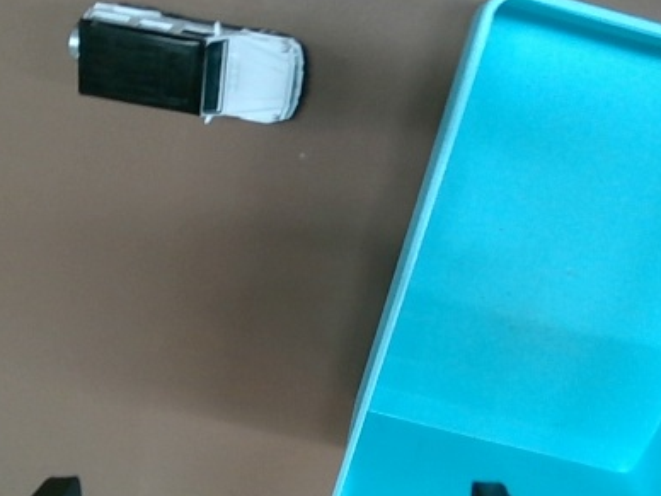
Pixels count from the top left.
Input: The spot at <162, 334>: less than 31 inches from camera? Return a boolean.
Output: True
Input: Length of the straight line joining the spot at <94, 45> and the spot at <414, 276>?
Output: 9.6 inches
Input: Say the depth of the spot at <382, 248>.
Output: 17.6 inches
